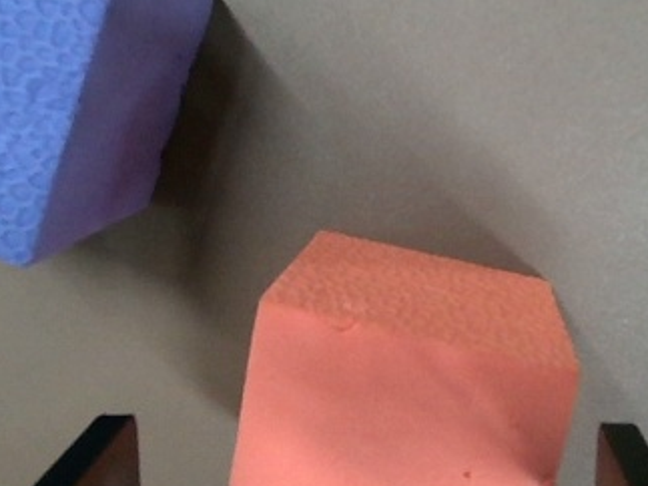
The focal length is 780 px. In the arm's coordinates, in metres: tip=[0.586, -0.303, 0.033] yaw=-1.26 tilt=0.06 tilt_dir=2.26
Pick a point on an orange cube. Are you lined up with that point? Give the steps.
Orange cube: at (394, 458)
Spot straight below the gripper: (368, 461)
Error right in the image: about 0.007 m
Error up in the image: about 0.010 m
Image right, in the arm's axes = (cos(yaw), sin(yaw)) = (cos(-1.26), sin(-1.26)) = (0.306, -0.952)
Image up, in the arm's axes = (-sin(yaw), cos(yaw)) = (0.952, 0.306)
Move = error right * image right + error up * image up = 0.007 * (0.306, -0.952) + 0.010 * (0.952, 0.306) = (0.012, -0.004) m
Goal = tip + move = (0.586, -0.303) + (0.012, -0.004) = (0.598, -0.307) m
Length of the move = sqrt(0.012^2 + (-0.004)^2) = 0.013 m
Lined up (within 0.02 m)? 0.013 < 0.02, so yes
